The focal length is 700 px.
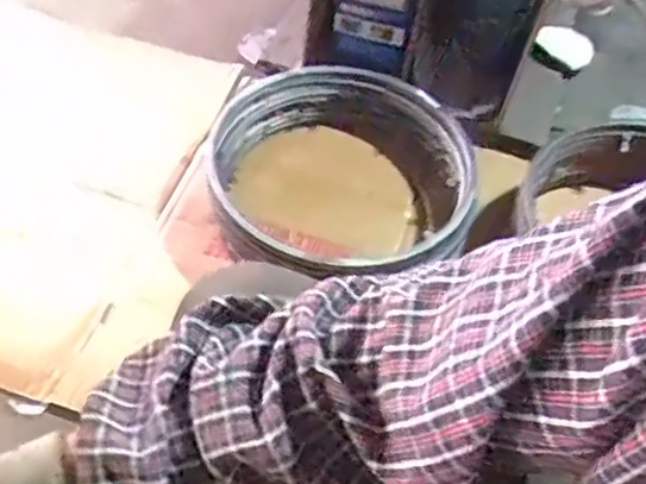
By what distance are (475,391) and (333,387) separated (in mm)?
91

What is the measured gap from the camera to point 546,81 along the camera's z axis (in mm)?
1346

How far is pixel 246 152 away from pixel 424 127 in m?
0.332

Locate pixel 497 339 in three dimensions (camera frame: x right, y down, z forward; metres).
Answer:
(0.068, 0.038, 0.273)

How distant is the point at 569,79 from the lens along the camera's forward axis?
1.365 metres

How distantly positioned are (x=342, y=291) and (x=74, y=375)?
0.639 meters

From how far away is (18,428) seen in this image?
2.926ft

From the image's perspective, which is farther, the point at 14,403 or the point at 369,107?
the point at 369,107

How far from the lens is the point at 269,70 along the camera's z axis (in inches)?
52.10

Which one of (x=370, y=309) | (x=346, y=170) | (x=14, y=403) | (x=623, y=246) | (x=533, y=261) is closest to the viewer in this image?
(x=623, y=246)

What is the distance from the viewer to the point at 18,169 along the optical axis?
1.237 meters

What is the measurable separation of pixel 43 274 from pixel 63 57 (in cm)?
43.0

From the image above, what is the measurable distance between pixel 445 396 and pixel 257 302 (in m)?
0.166

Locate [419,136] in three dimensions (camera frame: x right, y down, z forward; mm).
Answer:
(166, -182, 1211)

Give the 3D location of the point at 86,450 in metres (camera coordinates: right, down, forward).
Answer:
(-0.122, 0.108, 0.355)

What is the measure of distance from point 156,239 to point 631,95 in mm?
1023

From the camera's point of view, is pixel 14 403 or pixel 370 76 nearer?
pixel 14 403

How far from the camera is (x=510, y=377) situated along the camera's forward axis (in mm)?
267

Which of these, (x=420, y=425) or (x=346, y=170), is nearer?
(x=420, y=425)

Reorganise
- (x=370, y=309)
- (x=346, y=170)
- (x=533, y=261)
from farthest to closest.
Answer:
(x=346, y=170), (x=370, y=309), (x=533, y=261)

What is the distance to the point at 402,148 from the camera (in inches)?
49.22

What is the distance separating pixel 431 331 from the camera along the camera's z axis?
333 mm

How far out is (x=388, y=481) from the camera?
13.20 inches
